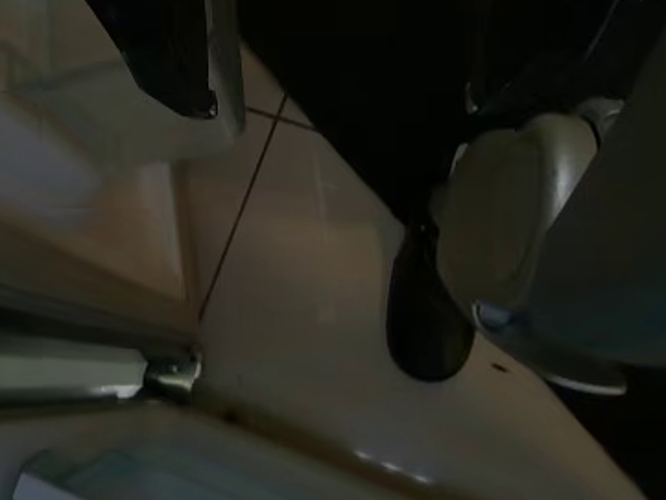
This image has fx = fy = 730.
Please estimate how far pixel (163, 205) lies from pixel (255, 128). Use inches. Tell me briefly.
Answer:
Straight line: 5.4 inches.
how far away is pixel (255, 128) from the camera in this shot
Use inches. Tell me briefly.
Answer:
25.5 inches, roughly.
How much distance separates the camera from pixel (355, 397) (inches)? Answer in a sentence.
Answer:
Its depth is about 24.3 inches.
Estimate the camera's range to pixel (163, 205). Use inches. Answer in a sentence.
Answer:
I'd say 21.7 inches.
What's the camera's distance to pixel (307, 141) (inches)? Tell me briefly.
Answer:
25.4 inches, roughly.
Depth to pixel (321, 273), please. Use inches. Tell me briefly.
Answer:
Looks like 24.9 inches.
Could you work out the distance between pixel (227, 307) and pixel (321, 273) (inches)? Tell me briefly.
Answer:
Close to 3.3 inches.
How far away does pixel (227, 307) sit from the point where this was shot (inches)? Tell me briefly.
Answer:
Maybe 24.6 inches.
